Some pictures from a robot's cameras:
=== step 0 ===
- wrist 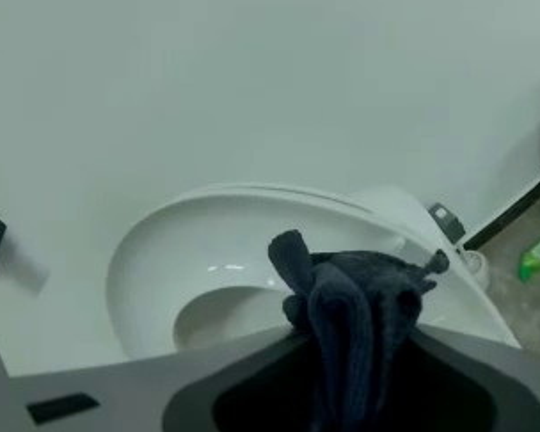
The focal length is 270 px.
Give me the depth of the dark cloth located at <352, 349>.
8.9 centimetres
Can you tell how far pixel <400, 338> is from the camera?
8.5 centimetres
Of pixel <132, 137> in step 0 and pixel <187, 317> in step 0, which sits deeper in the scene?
pixel <132, 137> in step 0
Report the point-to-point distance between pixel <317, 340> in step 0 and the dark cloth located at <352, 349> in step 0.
1.4 centimetres
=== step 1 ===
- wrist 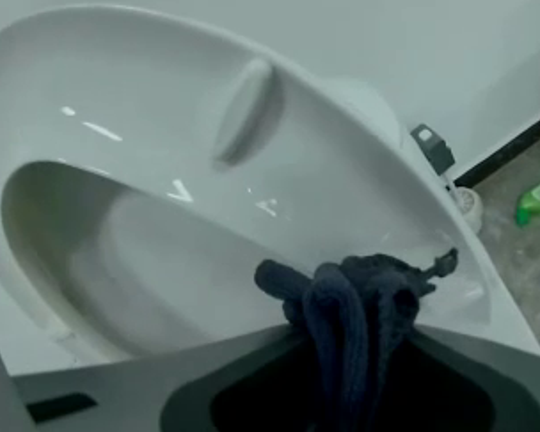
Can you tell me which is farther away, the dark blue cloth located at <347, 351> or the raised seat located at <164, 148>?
the raised seat
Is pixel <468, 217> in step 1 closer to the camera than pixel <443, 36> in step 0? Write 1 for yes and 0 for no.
0
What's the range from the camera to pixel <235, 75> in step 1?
11.4 centimetres
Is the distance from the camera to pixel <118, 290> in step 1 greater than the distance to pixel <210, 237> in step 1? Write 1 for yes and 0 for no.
1
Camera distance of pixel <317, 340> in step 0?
9.6 centimetres
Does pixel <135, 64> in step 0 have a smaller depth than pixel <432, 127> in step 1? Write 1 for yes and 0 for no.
1
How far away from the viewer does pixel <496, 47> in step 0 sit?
35.0 centimetres
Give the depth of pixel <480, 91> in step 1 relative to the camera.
41.4 centimetres
